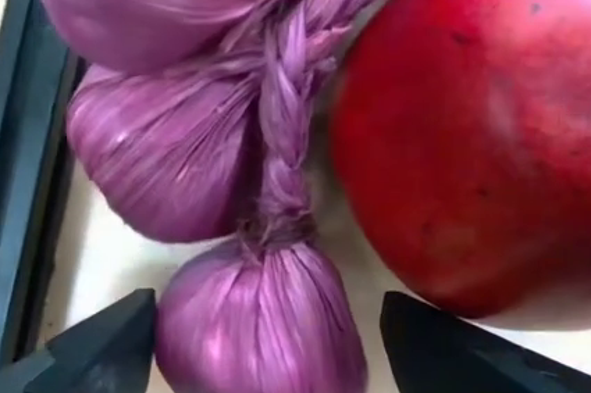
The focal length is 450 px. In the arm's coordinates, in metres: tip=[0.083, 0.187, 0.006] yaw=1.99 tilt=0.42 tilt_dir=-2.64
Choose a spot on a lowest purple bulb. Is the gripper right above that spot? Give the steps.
Lowest purple bulb: at (262, 347)
Where the gripper would land: (278, 312)
Offset right in the image ≈ -0.004 m
Offset up in the image ≈ -0.005 m
Image right, in the arm's axes = (cos(yaw), sin(yaw)) = (cos(1.99), sin(1.99)) = (-0.407, 0.913)
Image up, in the arm's axes = (-sin(yaw), cos(yaw)) = (-0.913, -0.407)
Move = offset right × image right + offset up × image up = -0.004 × (-0.407, 0.913) + (-0.005) × (-0.913, -0.407) = (0.006, -0.002) m
Target = tip + move = (0.083, 0.187) + (0.006, -0.002) = (0.089, 0.185) m
Distance to move = √(0.006² + (-0.002)²) = 0.006 m
Lined up (within 0.02 m)? 0.006 < 0.02, so yes
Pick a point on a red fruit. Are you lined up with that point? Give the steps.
Red fruit: at (512, 147)
Where the gripper would land: (278, 312)
Offset right in the image ≈ 0.032 m
Offset up in the image ≈ 0.028 m
Image right, in the arm's axes = (cos(yaw), sin(yaw)) = (cos(1.99), sin(1.99)) = (-0.407, 0.913)
Image up, in the arm's axes = (-sin(yaw), cos(yaw)) = (-0.913, -0.407)
Move = offset right × image right + offset up × image up = 0.032 × (-0.407, 0.913) + 0.028 × (-0.913, -0.407) = (-0.039, 0.018) m
Target = tip + move = (0.083, 0.187) + (-0.039, 0.018) = (0.044, 0.205) m
Distance to move = √((-0.039)² + 0.018²) = 0.043 m
Lined up (within 0.02 m)? 0.043 ≥ 0.02, so no
